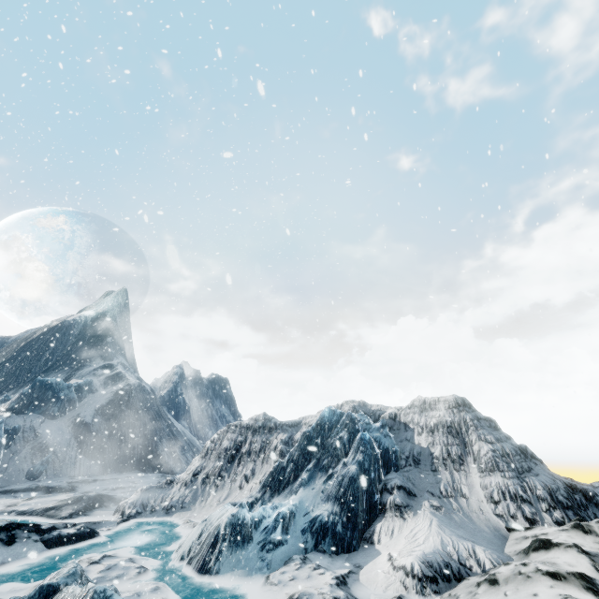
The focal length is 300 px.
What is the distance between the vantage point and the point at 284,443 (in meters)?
18.6

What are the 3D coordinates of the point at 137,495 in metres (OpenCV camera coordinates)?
(-9.01, 10.88, 16.62)

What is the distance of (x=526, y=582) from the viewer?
6.38 m

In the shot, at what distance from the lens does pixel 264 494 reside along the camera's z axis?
44.2ft

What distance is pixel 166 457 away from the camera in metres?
35.2

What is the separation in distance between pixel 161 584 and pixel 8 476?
2807 centimetres

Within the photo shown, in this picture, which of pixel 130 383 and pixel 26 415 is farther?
pixel 130 383

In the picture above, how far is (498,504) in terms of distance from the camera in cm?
1089

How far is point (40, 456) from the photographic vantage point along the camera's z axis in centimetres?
2814

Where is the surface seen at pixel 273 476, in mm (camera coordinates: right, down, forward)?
(-1225, 8439, 14250)

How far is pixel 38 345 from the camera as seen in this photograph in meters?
48.7

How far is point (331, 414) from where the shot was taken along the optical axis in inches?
684

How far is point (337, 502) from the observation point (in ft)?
38.1

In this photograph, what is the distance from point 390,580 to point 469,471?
6.40 meters

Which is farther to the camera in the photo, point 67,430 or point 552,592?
point 67,430

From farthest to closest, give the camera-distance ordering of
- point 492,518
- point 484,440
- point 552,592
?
1. point 484,440
2. point 492,518
3. point 552,592

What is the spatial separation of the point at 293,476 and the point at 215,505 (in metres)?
5.21

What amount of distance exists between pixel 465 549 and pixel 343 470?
5.32 metres

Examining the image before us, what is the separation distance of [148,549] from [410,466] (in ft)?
36.4

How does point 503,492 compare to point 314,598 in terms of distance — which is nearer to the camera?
point 314,598

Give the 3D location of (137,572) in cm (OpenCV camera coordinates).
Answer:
(-478, 803, 882)

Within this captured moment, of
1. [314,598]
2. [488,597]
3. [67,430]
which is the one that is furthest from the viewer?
[67,430]

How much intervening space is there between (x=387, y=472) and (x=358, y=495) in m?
2.20
